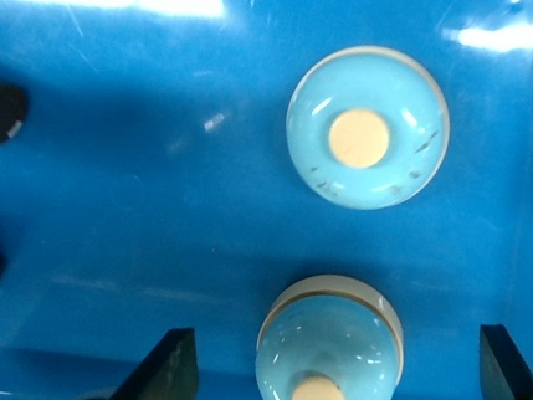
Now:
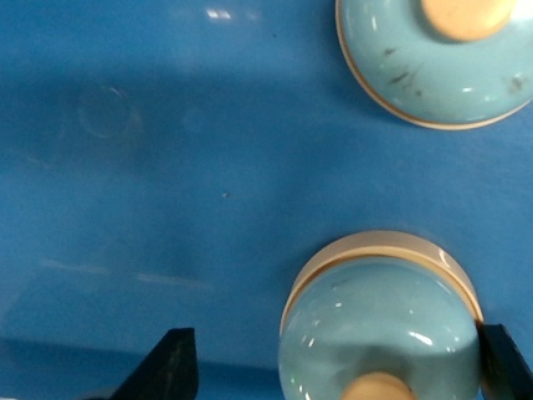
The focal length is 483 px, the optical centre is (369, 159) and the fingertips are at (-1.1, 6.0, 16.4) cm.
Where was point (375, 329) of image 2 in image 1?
[321, 345]
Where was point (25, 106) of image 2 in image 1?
[71, 187]
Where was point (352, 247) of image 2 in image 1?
[310, 287]
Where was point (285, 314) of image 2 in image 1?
[261, 333]
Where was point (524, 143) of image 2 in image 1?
[423, 213]
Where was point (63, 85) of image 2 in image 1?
[100, 173]
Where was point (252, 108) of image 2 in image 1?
[234, 190]
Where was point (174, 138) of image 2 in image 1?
[177, 209]
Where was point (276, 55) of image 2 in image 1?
[250, 154]
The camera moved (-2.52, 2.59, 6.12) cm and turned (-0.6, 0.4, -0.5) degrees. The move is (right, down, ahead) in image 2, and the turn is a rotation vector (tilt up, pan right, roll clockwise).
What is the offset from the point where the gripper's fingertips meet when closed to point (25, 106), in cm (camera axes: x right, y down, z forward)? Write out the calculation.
In image 1: (71, 187)
Lens distortion: small
Without the rotation = (71, 187) rotated by (0.6, -0.4, 0.5) degrees = (66, 179)
Disparity in y = 179 - 106 = 73 px
Pixels from centre = 179 - 159 = 20 px
Depth = (focal length * move down - pixels from centre * move ahead) / disparity = (483 * 2.59 - 20 * 6.12) / 73 = (1250.97 - 122.4) / 73 = 1128.57 / 73 = 15.5 cm
Right of the camera ~ -11.2 cm
Down from the camera ~ -1.7 cm
Offset = (right, down, depth) - fingertips = (-11.2, -1.7, 15.5) - (-1.1, 6.0, 16.4) = (-10.1, -7.7, -0.9) cm
Between the fingers? no
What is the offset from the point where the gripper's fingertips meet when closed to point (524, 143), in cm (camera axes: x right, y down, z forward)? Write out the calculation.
In image 1: (423, 213)
Lens distortion: small
Without the rotation = (423, 213) rotated by (0.6, -0.4, 0.5) degrees = (419, 208)
Disparity in x = 419 - 524 = -105 px
Pixels from centre = 419 - 369 = 50 px
Depth = (focal length * move right - pixels from centre * move ahead) / disparity = (483 * (-2.52) - 50 * 6.12) / (-105) = (-1217.16 - 306) / (-105) = -1523.16 / (-105) = 14.5 cm
Right of the camera = (x - centre x) * depth / focal length = (524 - 369) * 14.5 / 483 = 4.7 cm
Down from the camera = (y - centre y) * depth / focal length = (143 - 159) * 14.5 / 483 = -0.5 cm
Offset = (right, down, depth) - fingertips = (4.7, -0.5, 14.5) - (-1.1, 6.0, 16.4) = (5.8, -6.5, -1.9) cm
Between the fingers? no
